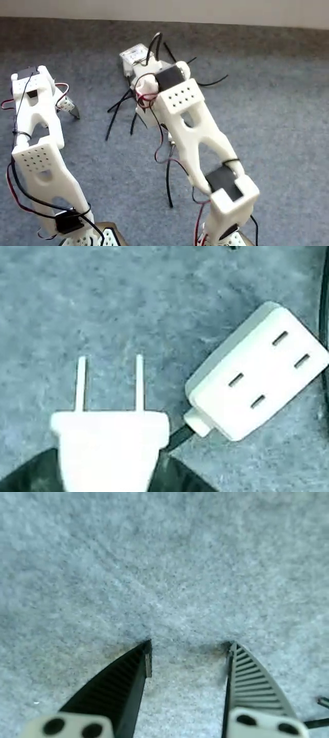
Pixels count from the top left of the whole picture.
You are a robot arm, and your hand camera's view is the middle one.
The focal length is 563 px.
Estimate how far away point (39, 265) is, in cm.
20.8
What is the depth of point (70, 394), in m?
0.223
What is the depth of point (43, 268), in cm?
20.8
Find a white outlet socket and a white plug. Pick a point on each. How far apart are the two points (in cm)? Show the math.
White outlet socket: pixel (258, 375), depth ≈ 19.7 cm
White plug: pixel (107, 471), depth ≈ 12.0 cm
Gap across the image ≈ 5.3 cm
Depth gap = 19.7 - 12.0 = 7.7 cm
Straight-line distance = sqrt(gap across the image^2 + depth gap^2) = sqrt(5.3^2 + 7.7^2) = 9.3 cm
